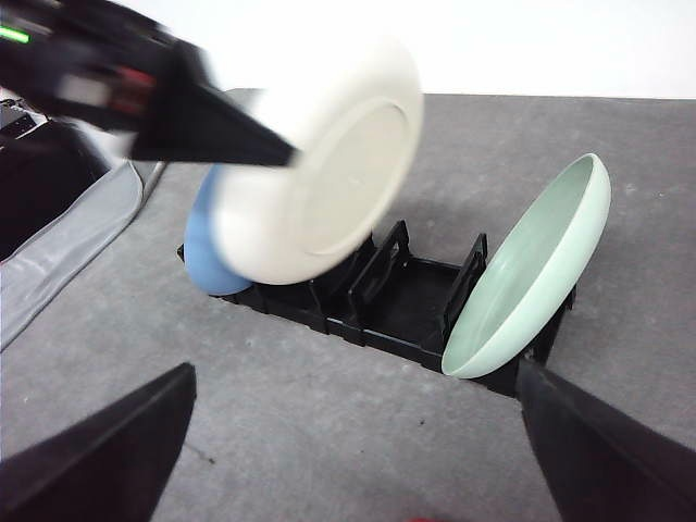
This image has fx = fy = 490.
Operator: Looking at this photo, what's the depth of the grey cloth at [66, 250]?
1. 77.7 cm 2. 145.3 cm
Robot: 1
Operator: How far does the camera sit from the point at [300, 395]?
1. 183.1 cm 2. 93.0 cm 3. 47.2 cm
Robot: 3
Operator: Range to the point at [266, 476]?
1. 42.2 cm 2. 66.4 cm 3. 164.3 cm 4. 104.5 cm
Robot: 1
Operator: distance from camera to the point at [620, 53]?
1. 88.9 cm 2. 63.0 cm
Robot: 2
